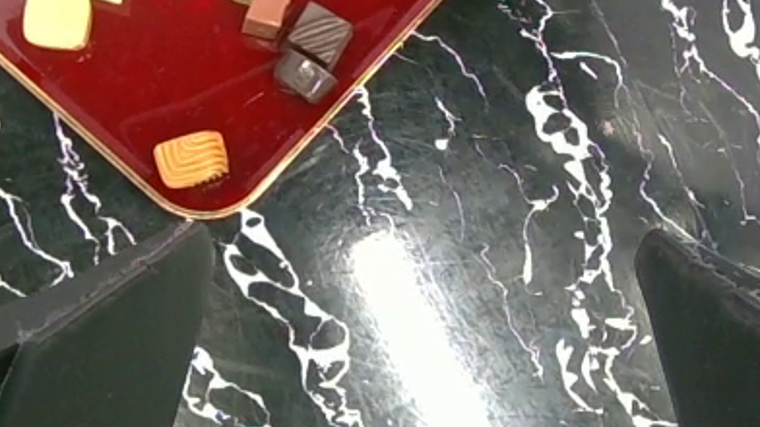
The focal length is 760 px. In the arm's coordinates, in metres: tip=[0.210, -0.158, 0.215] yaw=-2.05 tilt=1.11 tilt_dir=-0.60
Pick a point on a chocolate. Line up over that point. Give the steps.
Chocolate: pixel (322, 33)
Going straight down, the gripper lands at: (322, 289)
Error right in the image ≈ -0.007 m
Error up in the image ≈ 0.115 m
Image right, in the arm's axes = (cos(yaw), sin(yaw)) = (cos(-2.05), sin(-2.05)) = (-0.461, -0.887)
Image up, in the arm's axes = (-sin(yaw), cos(yaw)) = (0.887, -0.461)
Move = error right × image right + error up × image up = -0.007 × (-0.461, -0.887) + 0.115 × (0.887, -0.461) = (0.105, -0.047) m
Target = tip + move = (0.210, -0.158) + (0.105, -0.047) = (0.315, -0.205) m
Distance to move = √(0.105² + (-0.047)²) = 0.115 m
Lined up to begin with (within 0.02 m)? 0.115 ≥ 0.02, so no
